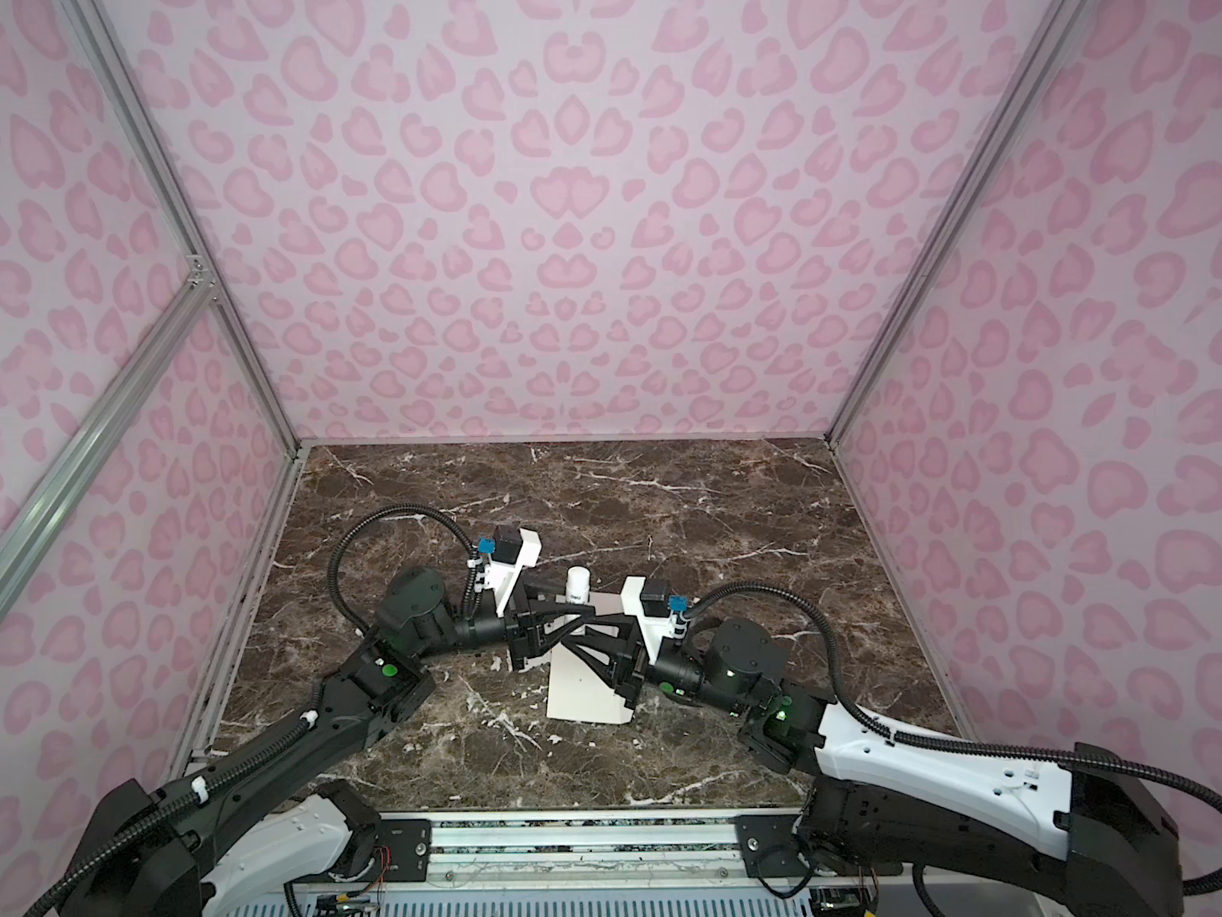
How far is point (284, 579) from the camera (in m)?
1.02
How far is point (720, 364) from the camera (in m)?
1.13
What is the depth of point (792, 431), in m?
1.26
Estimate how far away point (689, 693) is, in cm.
60.8
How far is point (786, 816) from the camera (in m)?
0.77
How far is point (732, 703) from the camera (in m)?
0.60
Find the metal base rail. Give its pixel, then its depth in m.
(672, 847), 0.762 m
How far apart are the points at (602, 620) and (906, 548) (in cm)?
73.6
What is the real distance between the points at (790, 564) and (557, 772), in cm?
55.1
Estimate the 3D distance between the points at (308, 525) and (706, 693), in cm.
80.6
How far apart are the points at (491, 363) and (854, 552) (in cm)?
76.6
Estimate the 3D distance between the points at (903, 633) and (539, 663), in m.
0.60
